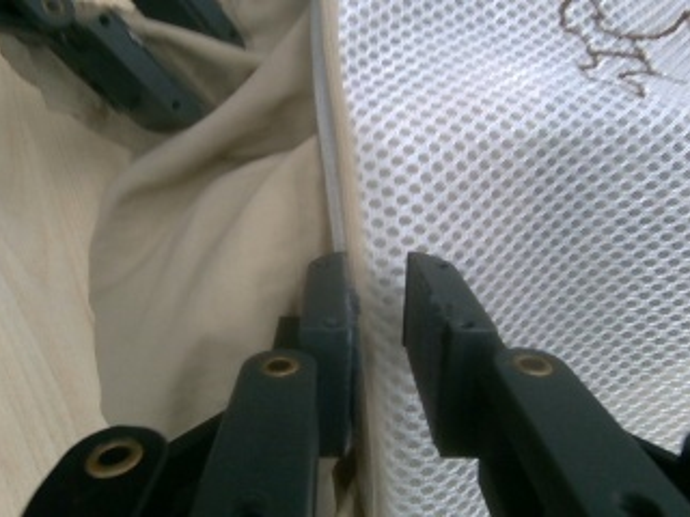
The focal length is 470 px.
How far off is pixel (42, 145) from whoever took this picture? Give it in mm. 202
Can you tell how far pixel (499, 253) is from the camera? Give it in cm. 11.1
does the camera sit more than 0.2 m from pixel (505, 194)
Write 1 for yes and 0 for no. 0
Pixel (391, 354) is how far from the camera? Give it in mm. 99
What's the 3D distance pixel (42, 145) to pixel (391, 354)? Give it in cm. 19.1
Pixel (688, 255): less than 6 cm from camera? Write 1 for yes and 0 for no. 0
